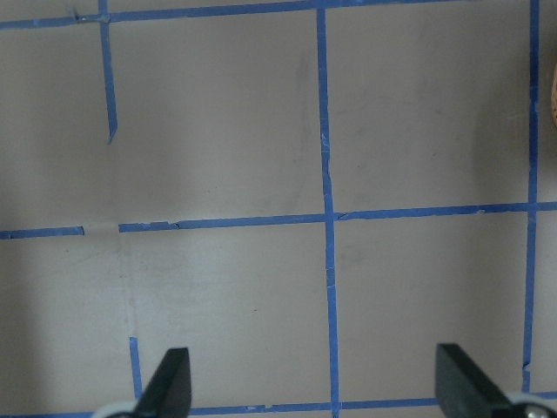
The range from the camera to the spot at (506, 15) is 44.3 cm.
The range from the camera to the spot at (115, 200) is 47.6 cm.
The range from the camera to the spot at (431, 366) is 49.7 cm.
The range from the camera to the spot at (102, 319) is 49.6 cm.
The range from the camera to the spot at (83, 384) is 50.8 cm.
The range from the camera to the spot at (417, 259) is 48.0 cm.
